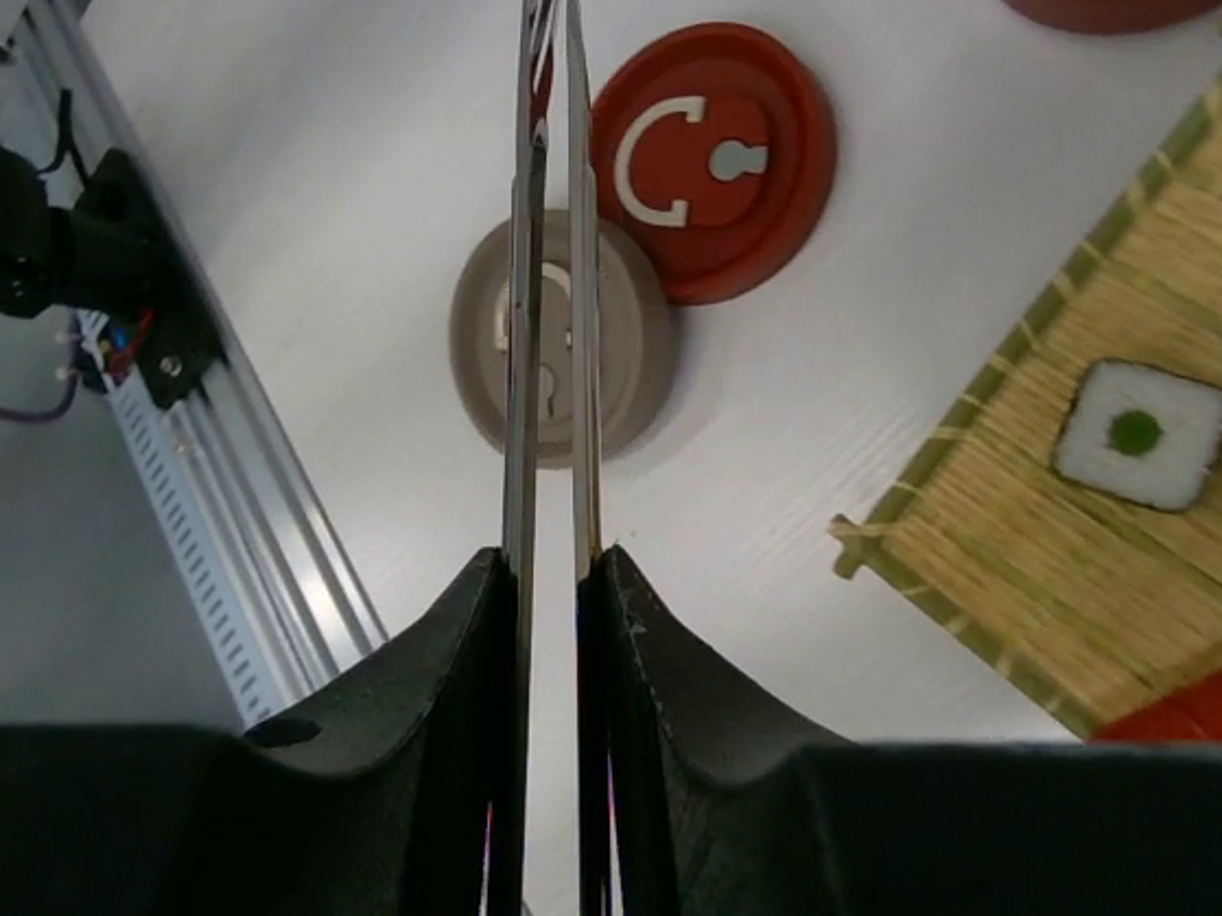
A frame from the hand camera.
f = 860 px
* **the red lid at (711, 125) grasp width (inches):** 3.8
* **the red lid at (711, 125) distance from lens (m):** 0.355
